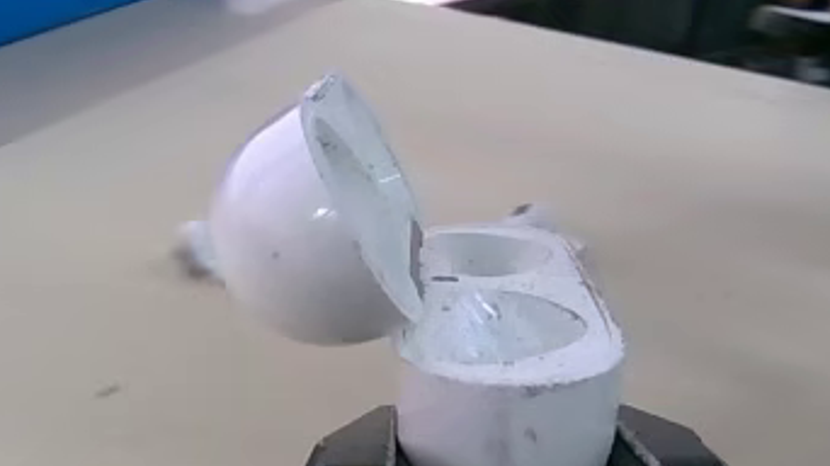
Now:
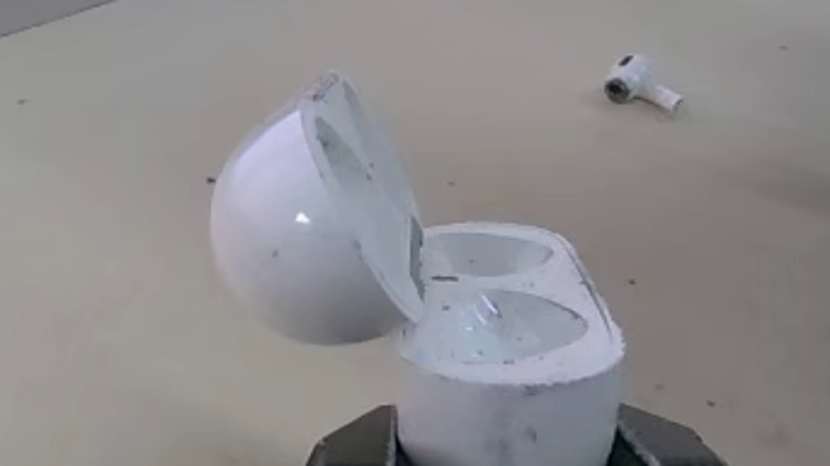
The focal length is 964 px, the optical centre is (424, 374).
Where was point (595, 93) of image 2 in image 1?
hidden
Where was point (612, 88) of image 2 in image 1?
hidden
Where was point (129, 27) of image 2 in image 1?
out of view
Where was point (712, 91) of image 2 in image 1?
[599, 228]
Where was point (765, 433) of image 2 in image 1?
out of view
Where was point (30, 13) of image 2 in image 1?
out of view
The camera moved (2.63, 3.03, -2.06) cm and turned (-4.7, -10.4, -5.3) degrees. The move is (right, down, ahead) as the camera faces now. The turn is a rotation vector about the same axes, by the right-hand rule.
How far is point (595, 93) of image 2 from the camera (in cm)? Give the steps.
In image 1: hidden, so can't triangulate
Depth ≈ 32.8 cm
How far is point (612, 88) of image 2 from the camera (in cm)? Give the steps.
In image 1: hidden, so can't triangulate
Depth ≈ 32.6 cm
